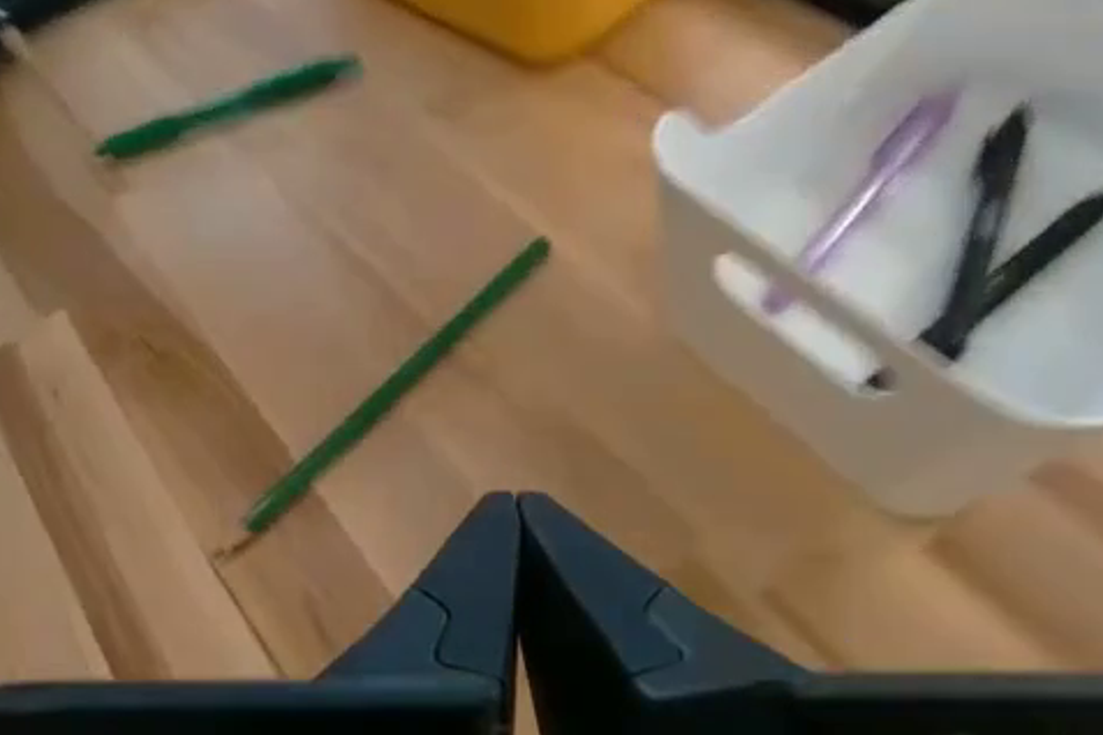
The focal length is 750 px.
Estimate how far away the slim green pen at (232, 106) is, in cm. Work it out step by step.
True size ≈ 13.6 cm
Endpoints: (99, 154), (356, 62)
Apparent size = √((356 - 99)² + (154 - 62)²) = 273 px
Distance = focal length · true size / apparent size = 750 · 13.6 / 273 = 37.4 cm
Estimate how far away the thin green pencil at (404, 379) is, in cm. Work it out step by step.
True size ≈ 16.0 cm
Endpoints: (247, 529), (549, 243)
Apparent size = √((549 - 247)² + (529 - 243)²) = 416 px
Distance = focal length · true size / apparent size = 750 · 16.0 / 416 = 28.8 cm
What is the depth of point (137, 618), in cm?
24.9
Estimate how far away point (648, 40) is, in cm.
36.1
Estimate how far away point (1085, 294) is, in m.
0.257
